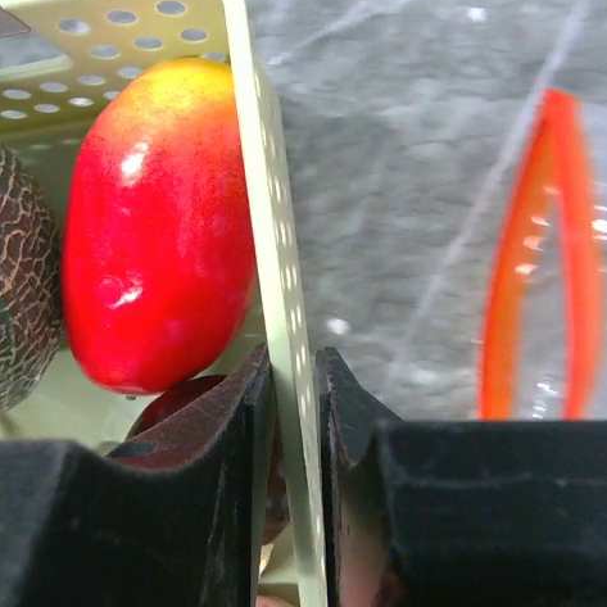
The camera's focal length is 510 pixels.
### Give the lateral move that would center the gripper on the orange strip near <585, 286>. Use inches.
3.1 to the right

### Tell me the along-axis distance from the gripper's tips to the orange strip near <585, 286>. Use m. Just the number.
0.009

